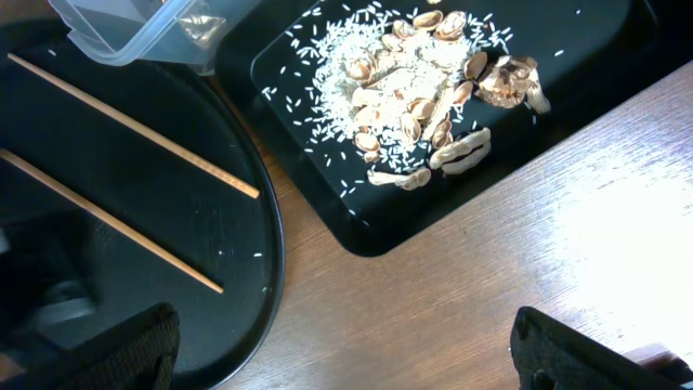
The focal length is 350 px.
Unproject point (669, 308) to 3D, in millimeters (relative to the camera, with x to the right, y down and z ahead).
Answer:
(262, 91, 280)

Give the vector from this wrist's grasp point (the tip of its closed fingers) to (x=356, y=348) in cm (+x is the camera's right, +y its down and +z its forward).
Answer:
(1.3, 10.9, 23.3)

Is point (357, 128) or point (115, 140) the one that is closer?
point (357, 128)

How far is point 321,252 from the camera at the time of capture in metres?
0.309

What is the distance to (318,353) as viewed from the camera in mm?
335

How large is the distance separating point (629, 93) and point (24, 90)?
1.545ft

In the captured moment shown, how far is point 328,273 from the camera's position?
1.027ft

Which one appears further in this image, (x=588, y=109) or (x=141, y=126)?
(x=141, y=126)

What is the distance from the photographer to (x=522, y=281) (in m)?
0.291

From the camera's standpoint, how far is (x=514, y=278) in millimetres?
291

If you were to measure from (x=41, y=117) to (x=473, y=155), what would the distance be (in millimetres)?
373

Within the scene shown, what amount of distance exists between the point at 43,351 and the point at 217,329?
0.681 feet

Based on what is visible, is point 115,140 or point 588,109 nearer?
point 588,109

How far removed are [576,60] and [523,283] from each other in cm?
17.5

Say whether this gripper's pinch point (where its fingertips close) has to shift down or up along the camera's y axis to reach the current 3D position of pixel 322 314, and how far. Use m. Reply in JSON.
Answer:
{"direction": "down", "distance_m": 0.076}

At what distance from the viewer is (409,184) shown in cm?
27.8

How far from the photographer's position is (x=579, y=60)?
9.57 inches

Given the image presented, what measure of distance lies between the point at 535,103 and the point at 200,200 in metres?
0.279

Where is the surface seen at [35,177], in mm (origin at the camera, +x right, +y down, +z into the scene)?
(-290, -16, 327)

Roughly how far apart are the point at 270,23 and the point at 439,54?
125 millimetres

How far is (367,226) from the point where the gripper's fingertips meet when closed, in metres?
0.198

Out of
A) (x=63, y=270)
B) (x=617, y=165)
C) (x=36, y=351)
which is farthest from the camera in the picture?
(x=36, y=351)

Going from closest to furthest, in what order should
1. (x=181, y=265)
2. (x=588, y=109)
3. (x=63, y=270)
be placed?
(x=63, y=270), (x=588, y=109), (x=181, y=265)

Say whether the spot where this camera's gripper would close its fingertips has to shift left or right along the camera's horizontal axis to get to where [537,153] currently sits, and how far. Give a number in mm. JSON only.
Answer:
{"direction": "right", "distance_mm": 131}

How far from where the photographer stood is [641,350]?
292 mm

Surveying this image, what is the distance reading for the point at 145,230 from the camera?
0.325m

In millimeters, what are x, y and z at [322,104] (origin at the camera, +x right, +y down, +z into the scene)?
(-17, -70, 274)
